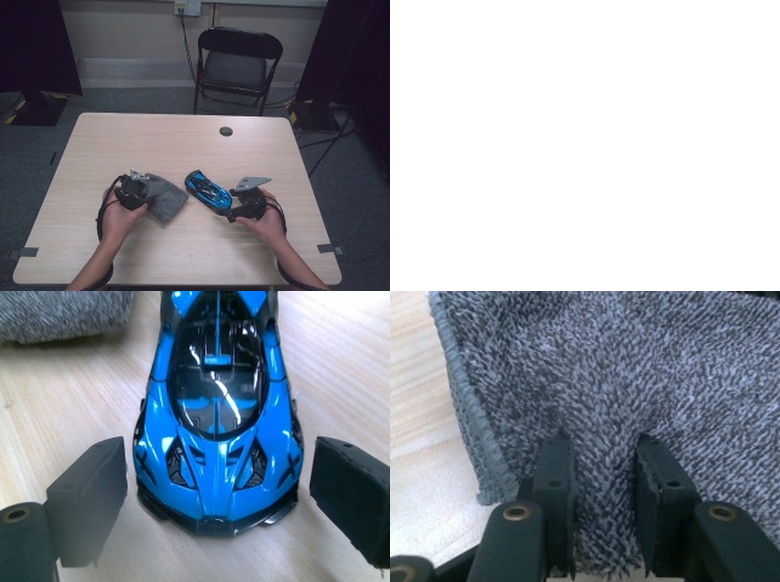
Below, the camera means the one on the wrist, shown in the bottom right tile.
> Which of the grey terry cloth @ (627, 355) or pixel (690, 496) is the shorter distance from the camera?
Pixel (690, 496), it seems.
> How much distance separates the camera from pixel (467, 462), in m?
Depth: 0.137 metres.
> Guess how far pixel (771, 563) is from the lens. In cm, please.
Close to 5.6 centimetres.
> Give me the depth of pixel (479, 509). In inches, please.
5.2 inches from the camera.
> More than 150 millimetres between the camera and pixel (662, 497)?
no
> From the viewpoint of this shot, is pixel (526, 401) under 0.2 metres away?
yes
